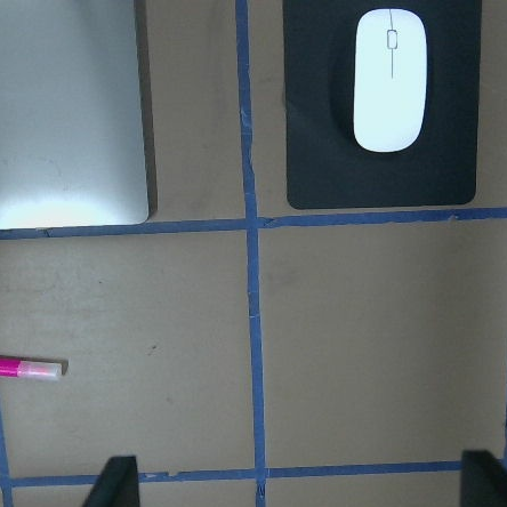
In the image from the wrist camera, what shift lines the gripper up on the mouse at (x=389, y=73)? right 94mm and up 188mm
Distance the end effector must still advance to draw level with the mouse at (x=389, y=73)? 290mm
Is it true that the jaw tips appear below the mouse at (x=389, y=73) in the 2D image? yes
